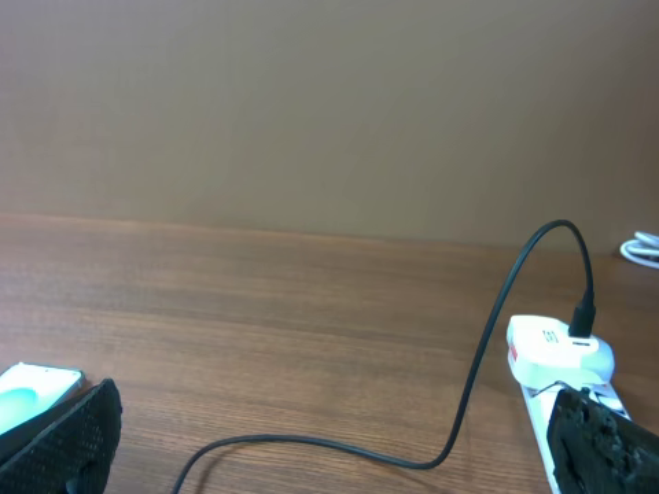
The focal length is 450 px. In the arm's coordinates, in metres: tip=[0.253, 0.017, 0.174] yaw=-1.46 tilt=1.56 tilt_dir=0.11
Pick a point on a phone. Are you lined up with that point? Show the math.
Phone: pixel (30, 386)
Going straight down, the gripper lands: below the picture
Offset right in the picture ≈ -0.237 m
Offset up in the picture ≈ 0.193 m
Picture right, in the arm's axes = (cos(yaw), sin(yaw)) = (cos(-1.46), sin(-1.46)) = (0.111, -0.994)
Picture up, in the arm's axes = (-sin(yaw), cos(yaw)) = (0.994, 0.111)
Move = offset right × picture right + offset up × picture up = -0.237 × (0.111, -0.994) + 0.193 × (0.994, 0.111) = (0.166, 0.257) m
Goal = tip + move = (0.253, 0.017) + (0.166, 0.257) = (0.419, 0.274) m
Distance to move = √(0.166² + 0.257²) = 0.306 m
Lined up (within 0.02 m)? 0.306 ≥ 0.02, so no
